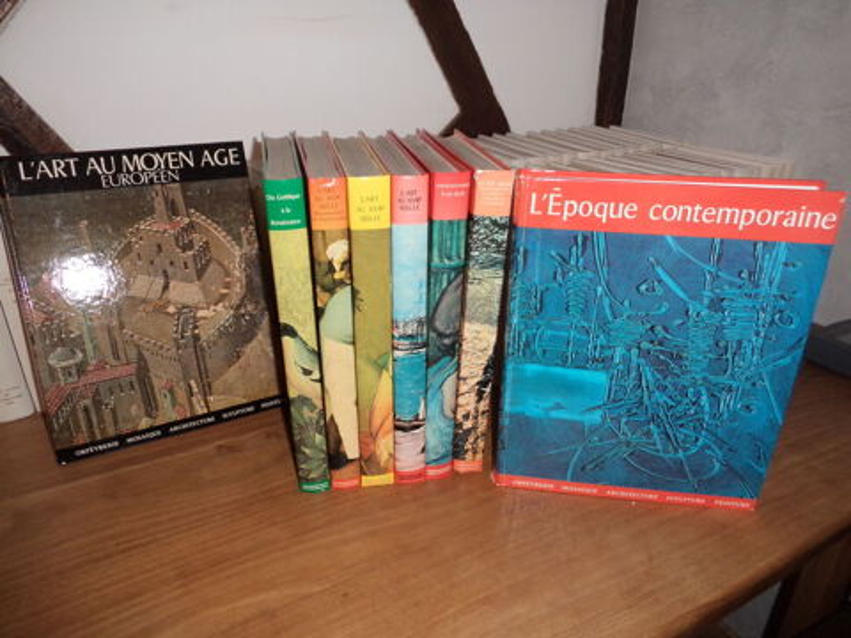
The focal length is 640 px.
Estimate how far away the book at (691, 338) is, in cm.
56.0
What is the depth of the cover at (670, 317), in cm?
56.0
